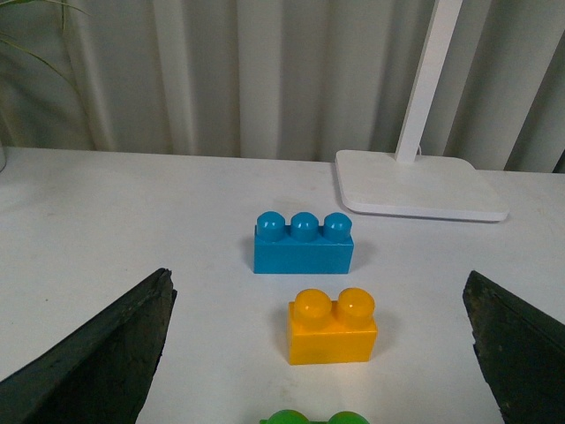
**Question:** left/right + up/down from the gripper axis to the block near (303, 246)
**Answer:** In the gripper frame, pointing the fingers straight at the block near (303, 246) calls for a shift of 1.0 cm to the right and 12.1 cm down.

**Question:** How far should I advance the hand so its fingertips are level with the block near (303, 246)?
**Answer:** For the fingertips to be even with the block near (303, 246), the arm must advance 19.1 cm.

